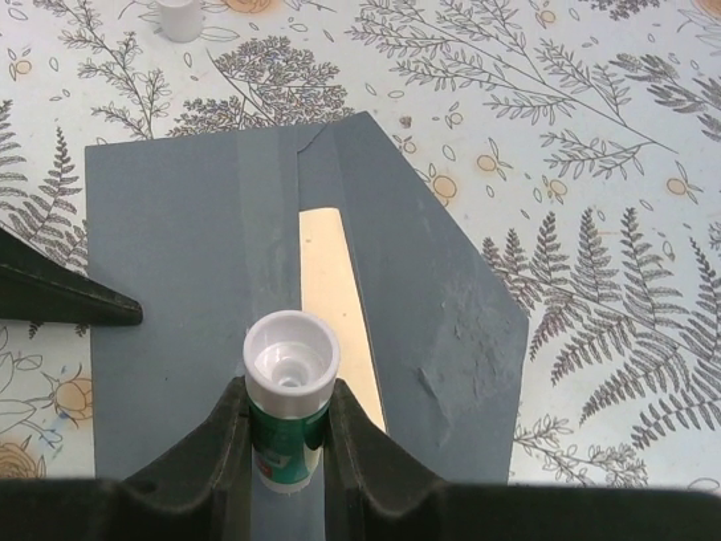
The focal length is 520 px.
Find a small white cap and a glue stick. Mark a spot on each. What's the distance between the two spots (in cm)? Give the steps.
Small white cap: at (178, 29), depth ≈ 24.2 cm
Glue stick: at (292, 354), depth ≈ 10.8 cm
Gap across the image ≈ 15.4 cm
Depth gap = 24.2 − 10.8 = 13.4 cm
Straight-line distance = √(gap across the image² + depth gap²) = √(15.4² + 13.4²) = 20.4 cm
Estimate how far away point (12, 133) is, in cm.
23.1
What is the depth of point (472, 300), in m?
0.19
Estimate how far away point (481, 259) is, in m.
0.20
